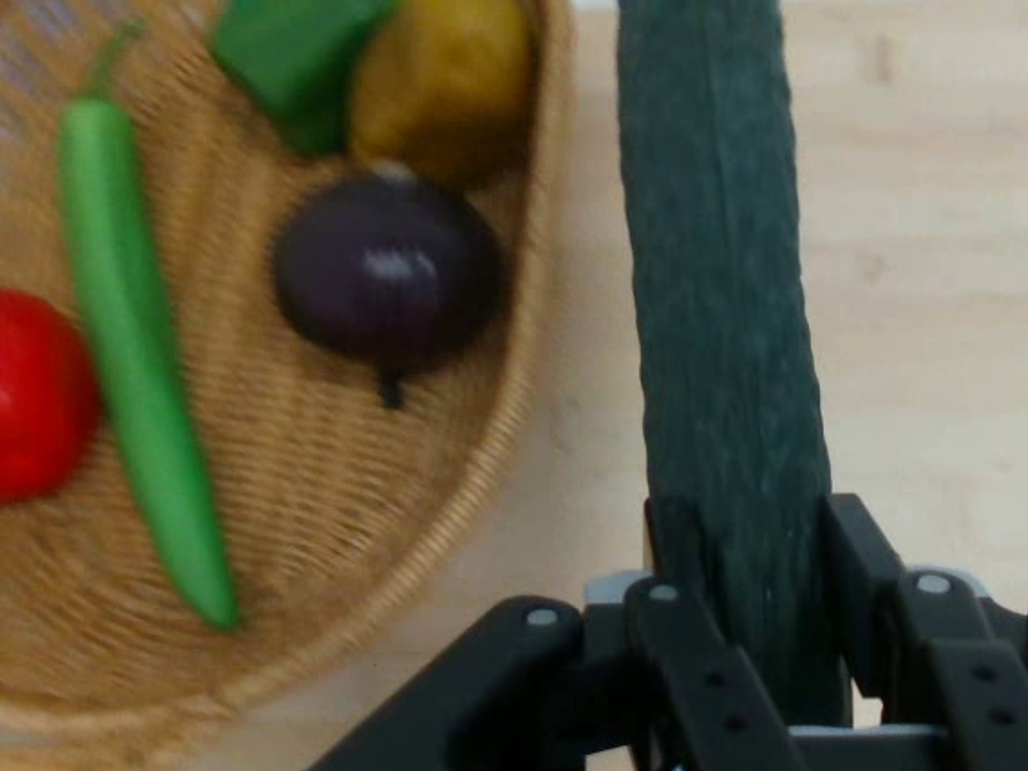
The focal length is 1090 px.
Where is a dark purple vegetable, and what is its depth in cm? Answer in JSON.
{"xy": [388, 266], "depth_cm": 35.9}
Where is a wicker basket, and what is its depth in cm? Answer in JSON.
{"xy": [348, 496], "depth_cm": 41.3}
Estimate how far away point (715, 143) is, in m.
0.209
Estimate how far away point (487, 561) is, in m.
0.402
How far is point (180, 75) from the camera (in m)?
0.481
